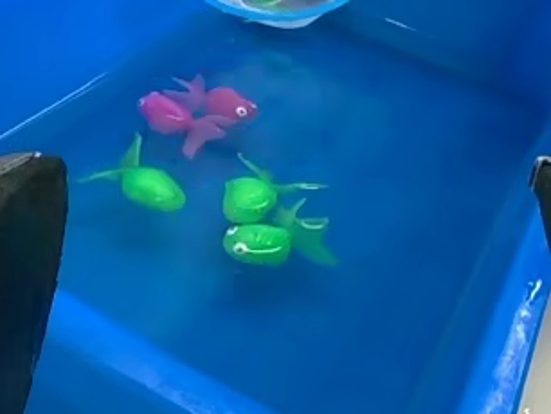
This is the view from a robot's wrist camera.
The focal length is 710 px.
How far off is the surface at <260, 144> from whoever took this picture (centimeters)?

~28.1 cm.

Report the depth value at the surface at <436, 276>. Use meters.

~0.240 m.

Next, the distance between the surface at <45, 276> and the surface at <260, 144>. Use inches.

~7.6 in.

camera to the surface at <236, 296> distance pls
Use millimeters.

~222 mm.

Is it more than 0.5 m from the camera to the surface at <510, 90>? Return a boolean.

False

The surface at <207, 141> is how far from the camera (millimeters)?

~276 mm.

